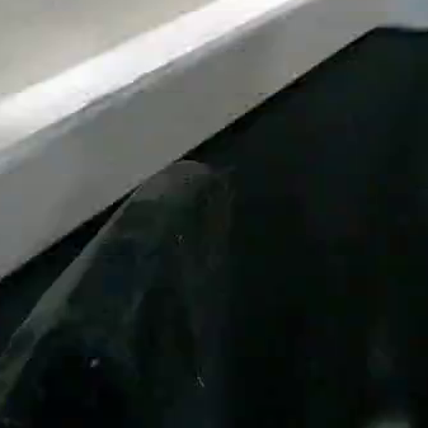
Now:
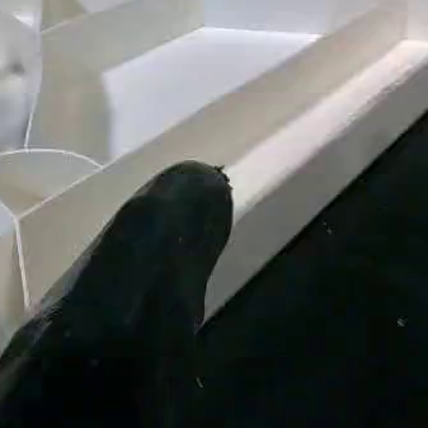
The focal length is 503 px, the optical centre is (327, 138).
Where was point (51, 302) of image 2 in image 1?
on the gripper
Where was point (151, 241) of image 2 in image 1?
on the gripper
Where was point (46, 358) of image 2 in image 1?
on the gripper
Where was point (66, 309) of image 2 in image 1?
on the gripper
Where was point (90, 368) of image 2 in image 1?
on the gripper
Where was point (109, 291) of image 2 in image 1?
on the gripper
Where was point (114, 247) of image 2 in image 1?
on the gripper
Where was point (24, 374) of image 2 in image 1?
on the gripper
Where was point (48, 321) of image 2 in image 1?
on the gripper
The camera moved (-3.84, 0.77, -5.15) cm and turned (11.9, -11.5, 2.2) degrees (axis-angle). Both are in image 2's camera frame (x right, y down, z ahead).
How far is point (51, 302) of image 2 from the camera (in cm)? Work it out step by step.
Same point in image 1: it moves with the camera, so can't triangulate
Depth by eye ~ 6.3 cm
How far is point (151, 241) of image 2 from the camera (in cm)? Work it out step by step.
Same point in image 1: it moves with the camera, so can't triangulate
Depth by eye ~ 7.3 cm
